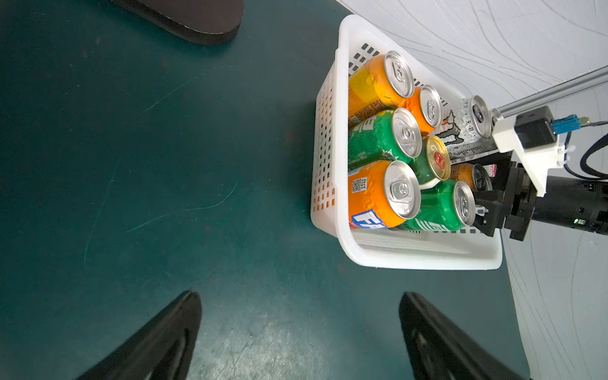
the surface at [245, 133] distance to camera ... 259mm
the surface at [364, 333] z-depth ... 298mm
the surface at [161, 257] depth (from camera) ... 194mm
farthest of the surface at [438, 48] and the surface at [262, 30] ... the surface at [438, 48]
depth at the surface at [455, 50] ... 514mm
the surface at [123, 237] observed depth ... 183mm
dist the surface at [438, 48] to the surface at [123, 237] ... 683mm
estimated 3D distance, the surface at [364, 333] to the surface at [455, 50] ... 615mm
